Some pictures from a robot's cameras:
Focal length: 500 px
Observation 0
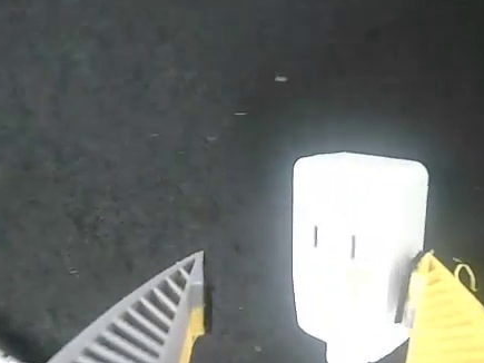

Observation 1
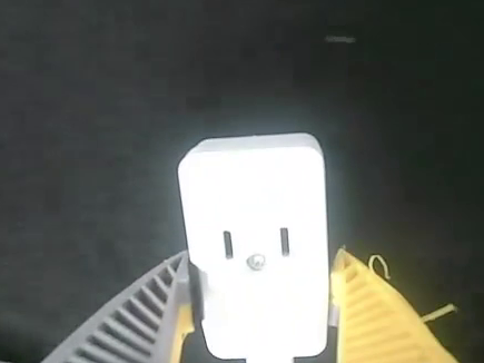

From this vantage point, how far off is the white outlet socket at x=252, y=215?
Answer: 0.113 m.
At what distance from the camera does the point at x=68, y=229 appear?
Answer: 0.130 m.
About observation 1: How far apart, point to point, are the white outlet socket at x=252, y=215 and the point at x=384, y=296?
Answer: 0.034 m.
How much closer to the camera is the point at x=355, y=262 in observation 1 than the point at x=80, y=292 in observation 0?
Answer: 0.039 m.
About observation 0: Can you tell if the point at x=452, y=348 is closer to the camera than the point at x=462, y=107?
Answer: Yes.
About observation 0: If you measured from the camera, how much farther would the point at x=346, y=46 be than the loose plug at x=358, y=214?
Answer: 0.022 m.
